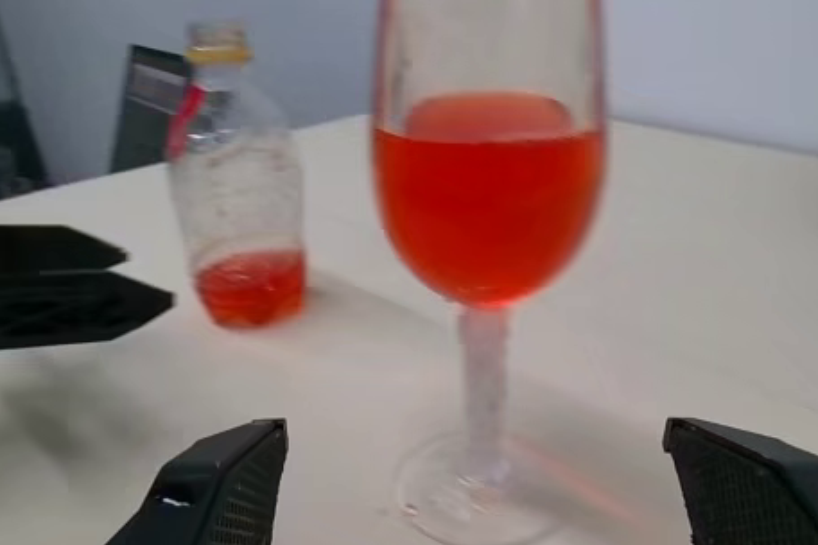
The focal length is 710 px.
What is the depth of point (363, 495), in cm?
29.3
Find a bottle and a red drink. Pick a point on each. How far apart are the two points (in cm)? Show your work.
Bottle: pixel (235, 167), depth ≈ 35.6 cm
Red drink: pixel (490, 176), depth ≈ 18.1 cm
Gap across the image ≈ 12.1 cm
Depth gap = 35.6 − 18.1 = 17.5 cm
Total distance = √(gap across the image² + depth gap²) = √(12.1² + 17.5²) = 21.3 cm
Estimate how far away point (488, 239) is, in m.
0.19
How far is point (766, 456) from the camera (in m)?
0.08
